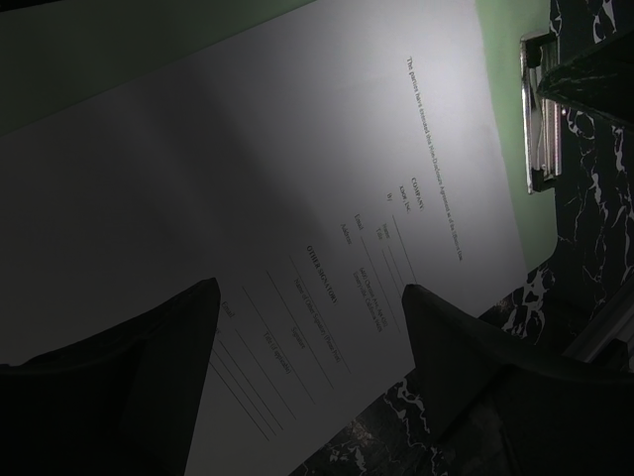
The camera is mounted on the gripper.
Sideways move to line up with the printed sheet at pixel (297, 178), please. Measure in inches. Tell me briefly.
It comes to 0.3 inches to the left.
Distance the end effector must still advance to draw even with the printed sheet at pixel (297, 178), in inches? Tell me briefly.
Approximately 2.2 inches.
